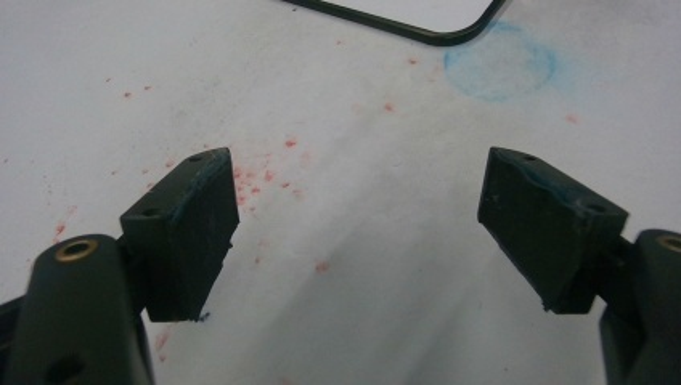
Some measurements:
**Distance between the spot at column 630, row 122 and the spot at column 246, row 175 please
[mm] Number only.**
149

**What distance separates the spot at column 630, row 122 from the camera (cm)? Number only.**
12.6

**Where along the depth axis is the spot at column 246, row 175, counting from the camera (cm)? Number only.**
14.9

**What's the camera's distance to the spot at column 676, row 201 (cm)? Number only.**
11.0

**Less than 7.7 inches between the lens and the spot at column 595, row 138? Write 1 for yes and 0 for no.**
1

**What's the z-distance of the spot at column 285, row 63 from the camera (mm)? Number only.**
179

